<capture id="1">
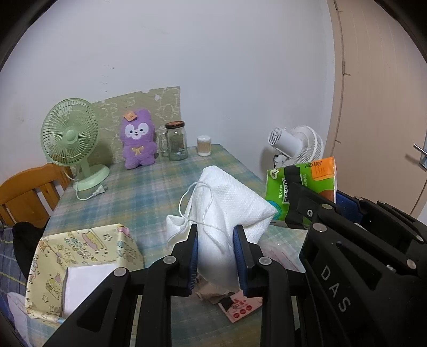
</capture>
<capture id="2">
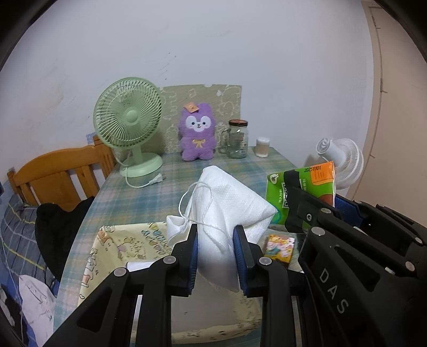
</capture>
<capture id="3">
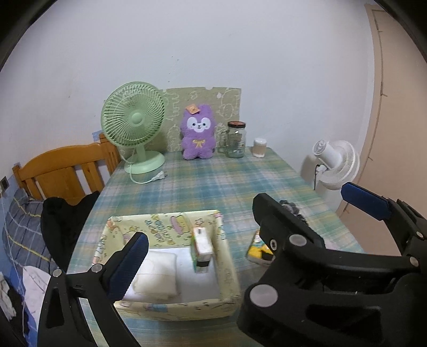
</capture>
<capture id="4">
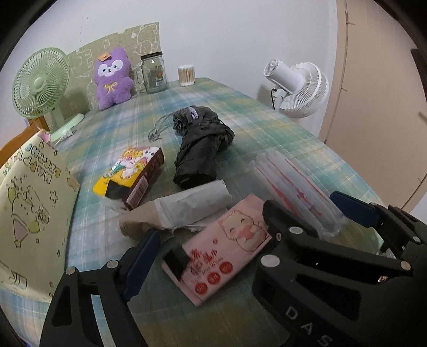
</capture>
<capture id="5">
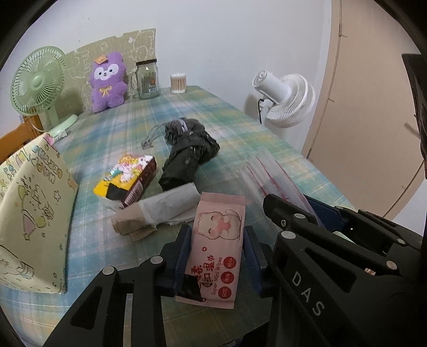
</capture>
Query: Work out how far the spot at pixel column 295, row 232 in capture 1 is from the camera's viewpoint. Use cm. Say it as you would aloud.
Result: Thirty-two centimetres.
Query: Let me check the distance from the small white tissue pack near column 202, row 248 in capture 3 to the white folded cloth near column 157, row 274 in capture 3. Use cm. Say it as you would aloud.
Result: Nine centimetres.
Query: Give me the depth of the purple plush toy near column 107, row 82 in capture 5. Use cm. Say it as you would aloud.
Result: Thirty-seven centimetres.
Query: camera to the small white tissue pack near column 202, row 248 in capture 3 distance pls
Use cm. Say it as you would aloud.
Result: Twenty-three centimetres.
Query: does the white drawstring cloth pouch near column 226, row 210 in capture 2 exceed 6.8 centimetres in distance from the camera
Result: Yes.
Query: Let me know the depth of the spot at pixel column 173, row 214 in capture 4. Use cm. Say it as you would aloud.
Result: Twelve centimetres.
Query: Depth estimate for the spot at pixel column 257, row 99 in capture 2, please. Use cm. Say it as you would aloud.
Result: Sixty-two centimetres.
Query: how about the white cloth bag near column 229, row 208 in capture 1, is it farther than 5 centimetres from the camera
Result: Yes.
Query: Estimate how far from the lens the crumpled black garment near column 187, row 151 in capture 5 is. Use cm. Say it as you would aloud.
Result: Eighteen centimetres.
